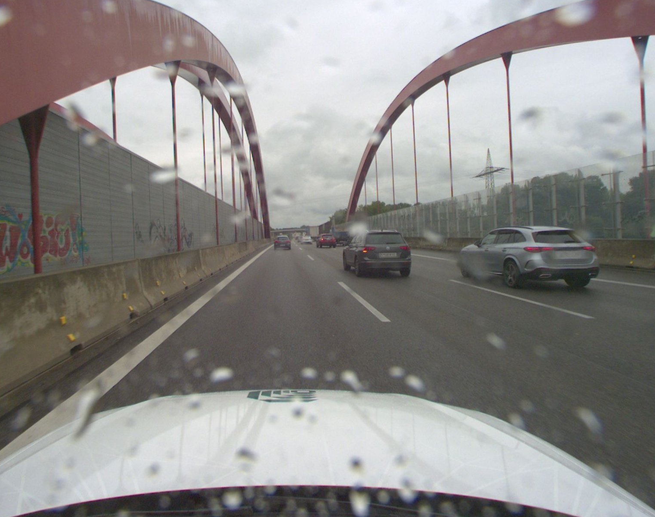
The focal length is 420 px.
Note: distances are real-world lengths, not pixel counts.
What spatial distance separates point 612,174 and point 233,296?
54.6 ft

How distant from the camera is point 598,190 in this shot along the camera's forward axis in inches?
765

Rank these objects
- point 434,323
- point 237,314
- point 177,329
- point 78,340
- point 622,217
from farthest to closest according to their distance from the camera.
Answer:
point 622,217 → point 237,314 → point 434,323 → point 177,329 → point 78,340

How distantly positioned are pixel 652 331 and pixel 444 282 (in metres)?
6.41

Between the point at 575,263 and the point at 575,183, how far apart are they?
478 inches

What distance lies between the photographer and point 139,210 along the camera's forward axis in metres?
15.4

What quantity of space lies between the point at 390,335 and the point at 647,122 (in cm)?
1809

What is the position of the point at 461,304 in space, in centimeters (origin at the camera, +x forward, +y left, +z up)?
(913, -267, -90)

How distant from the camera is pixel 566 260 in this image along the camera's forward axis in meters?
10.3

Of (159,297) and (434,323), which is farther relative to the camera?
(159,297)

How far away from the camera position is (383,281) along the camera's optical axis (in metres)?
13.5

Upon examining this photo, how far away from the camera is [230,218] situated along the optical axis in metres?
40.8

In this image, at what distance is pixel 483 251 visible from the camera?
13431mm

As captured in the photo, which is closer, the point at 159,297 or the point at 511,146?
the point at 159,297

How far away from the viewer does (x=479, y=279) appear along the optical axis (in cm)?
1378

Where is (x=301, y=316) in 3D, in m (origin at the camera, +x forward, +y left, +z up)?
(7.79, 0.54, -1.04)

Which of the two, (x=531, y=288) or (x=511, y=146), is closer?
(x=531, y=288)

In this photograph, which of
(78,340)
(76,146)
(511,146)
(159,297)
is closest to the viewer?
(78,340)

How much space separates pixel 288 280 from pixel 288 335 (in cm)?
737

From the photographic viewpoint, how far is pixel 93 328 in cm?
551

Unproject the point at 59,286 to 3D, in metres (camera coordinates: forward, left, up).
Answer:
(4.91, 3.37, -0.36)

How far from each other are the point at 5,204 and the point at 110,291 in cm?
362

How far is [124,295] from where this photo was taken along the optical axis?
22.9 feet
